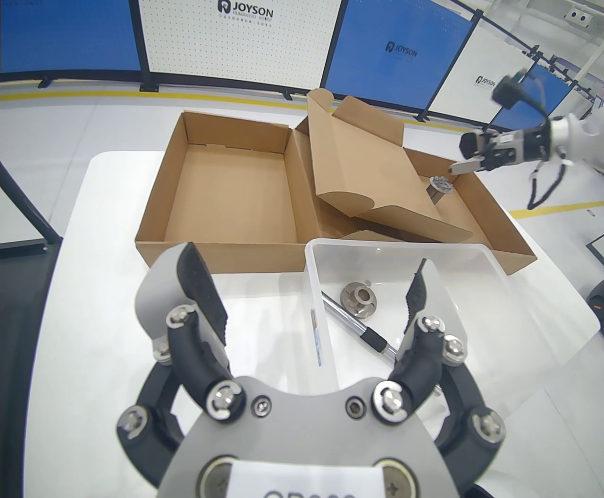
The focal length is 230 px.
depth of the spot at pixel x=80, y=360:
0.25 m
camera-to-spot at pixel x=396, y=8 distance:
1.57 m
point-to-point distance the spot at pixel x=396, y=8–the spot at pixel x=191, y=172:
2.27 m
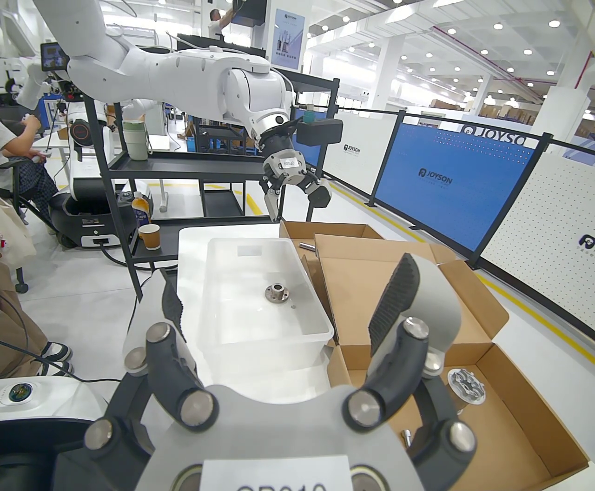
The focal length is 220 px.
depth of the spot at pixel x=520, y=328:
1.32 m
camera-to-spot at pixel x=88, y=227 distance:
1.51 m
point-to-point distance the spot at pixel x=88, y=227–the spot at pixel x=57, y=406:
1.46 m
